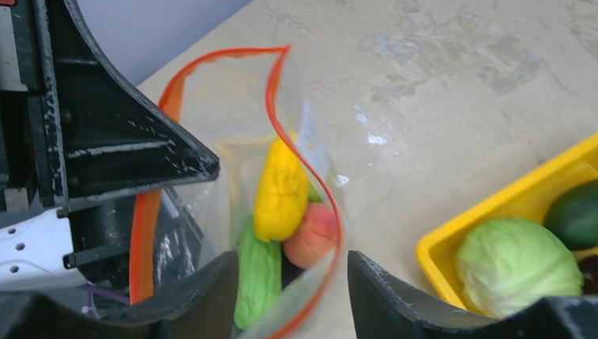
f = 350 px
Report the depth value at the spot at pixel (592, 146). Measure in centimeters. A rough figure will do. 34 centimeters
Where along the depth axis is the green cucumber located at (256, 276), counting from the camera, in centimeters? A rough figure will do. 29 centimeters
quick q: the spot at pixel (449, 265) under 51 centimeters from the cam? yes
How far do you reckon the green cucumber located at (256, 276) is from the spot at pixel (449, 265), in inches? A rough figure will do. 8 inches
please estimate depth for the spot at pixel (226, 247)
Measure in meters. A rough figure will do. 0.43 meters
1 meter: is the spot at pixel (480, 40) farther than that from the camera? no
